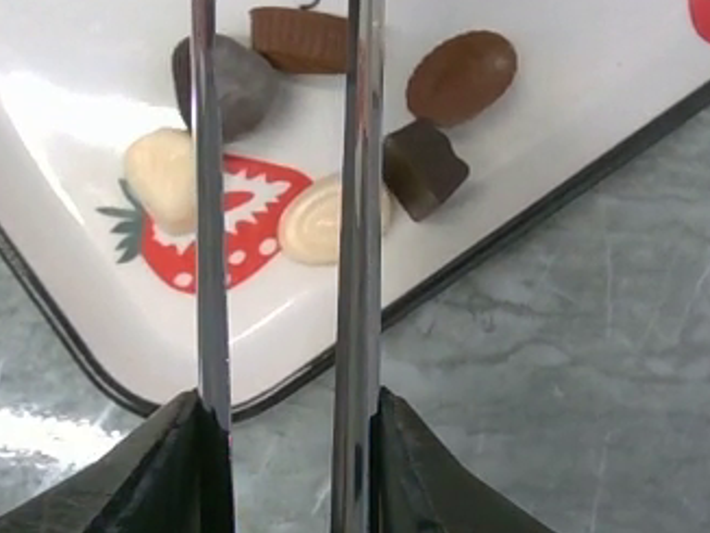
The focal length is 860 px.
1. Next: overall length of the chocolate at pixel 464,75. [mm]
35 mm
2. How much jaw opening does the chocolate at pixel 464,75 require? [mm]
24 mm
